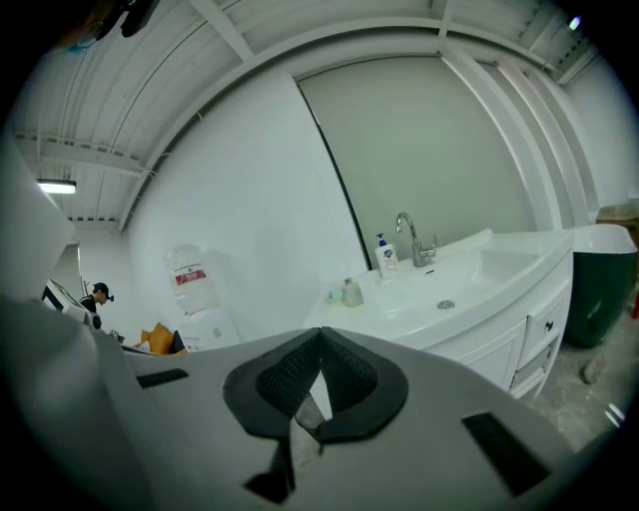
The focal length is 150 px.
(1) What is the depth value of the white pump bottle at (386,256)?
(A) 35.6 cm
(B) 62.8 cm
Solution: B
(2) Report the depth value at the spot at (268,326).
(A) 89.7 cm
(B) 45.3 cm
(C) 177.5 cm
Solution: A
(3) What distance is the spot at (370,294) from the camera at?
(A) 30.7 cm
(B) 59.1 cm
Solution: B
(4) Estimate the distance that separates the spot at (202,227) and the spot at (456,300).
(A) 107.2 cm
(B) 160.0 cm
(C) 356.4 cm
(D) 238.8 cm
Solution: B
(5) As seen in the photo, which lies farther from the camera: the spot at (379,199) or the spot at (398,265)?
(A) the spot at (398,265)
(B) the spot at (379,199)
Solution: B
(6) How far from the camera would you say the spot at (456,300) is?
(A) 456.3 cm
(B) 46.3 cm
(C) 212.8 cm
(D) 99.3 cm
Solution: B
(7) camera to the spot at (202,227) distance pls
(A) 173.8 cm
(B) 306.9 cm
(C) 98.5 cm
(D) 541.7 cm
Solution: C
